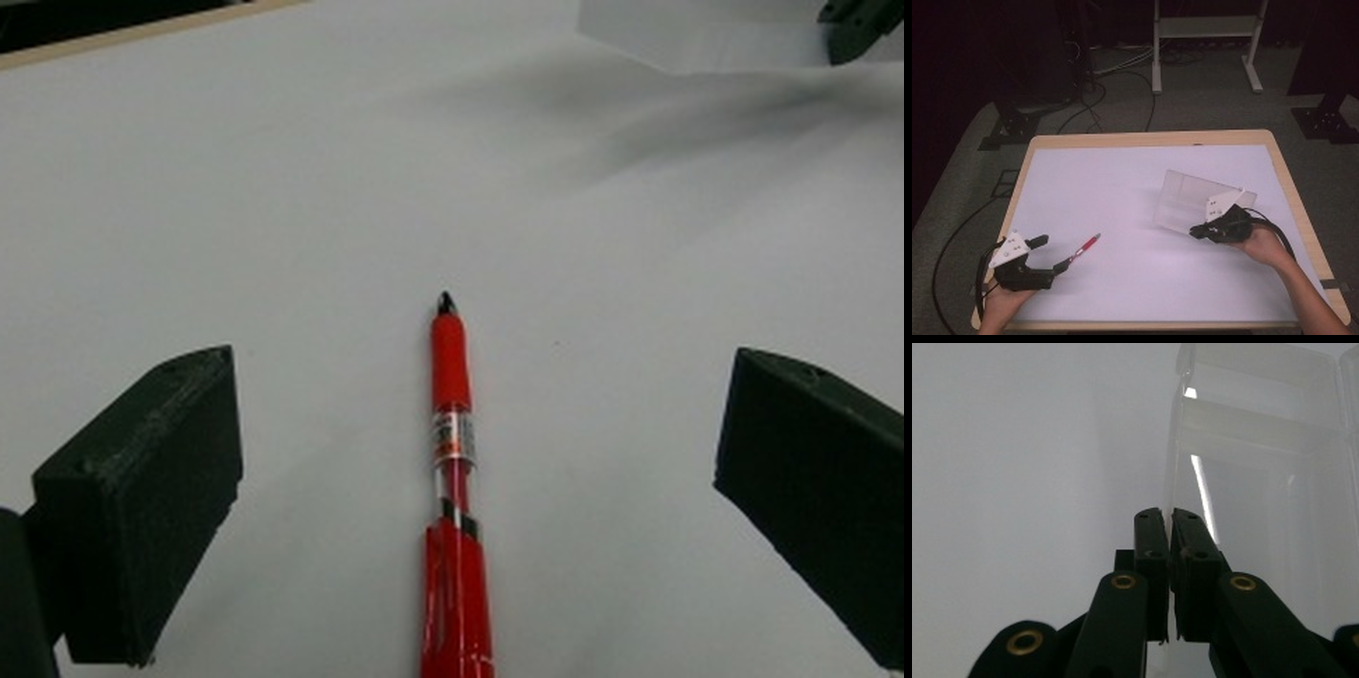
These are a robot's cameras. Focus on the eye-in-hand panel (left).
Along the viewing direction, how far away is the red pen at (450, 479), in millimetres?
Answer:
170 mm
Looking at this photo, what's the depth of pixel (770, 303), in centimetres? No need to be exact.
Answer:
24 cm
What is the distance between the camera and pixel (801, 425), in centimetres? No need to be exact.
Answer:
8 cm
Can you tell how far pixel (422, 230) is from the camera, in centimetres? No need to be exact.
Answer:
26 cm
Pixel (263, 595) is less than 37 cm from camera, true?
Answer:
yes
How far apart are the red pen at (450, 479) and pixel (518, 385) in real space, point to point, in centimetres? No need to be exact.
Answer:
5 cm
